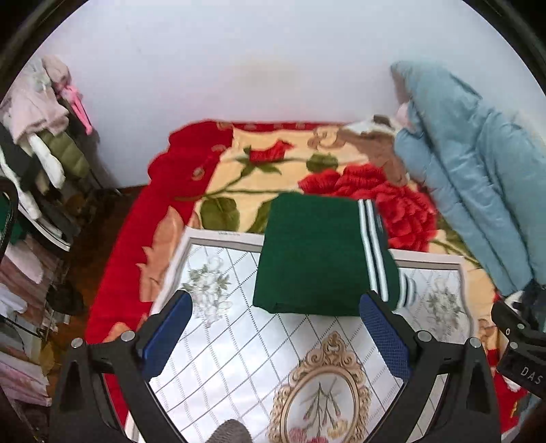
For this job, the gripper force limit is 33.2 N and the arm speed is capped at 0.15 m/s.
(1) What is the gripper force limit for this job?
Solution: The gripper force limit is 33.2 N.
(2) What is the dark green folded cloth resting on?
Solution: It is resting on a white mat with a floral pattern.
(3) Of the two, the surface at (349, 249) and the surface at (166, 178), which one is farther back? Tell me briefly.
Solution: The surface at (166, 178), I'd say.
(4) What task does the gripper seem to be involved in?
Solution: It seems to be folding or handling a dark green garment.
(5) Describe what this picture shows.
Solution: Black gripper fingers point toward a folded dark green cloth on a white floral mat, with a red floral cover behind it, light blue fabric on the right and a pile of clothes on the left.
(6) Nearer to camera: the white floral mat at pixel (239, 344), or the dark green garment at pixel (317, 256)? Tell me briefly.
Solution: The white floral mat, I think.
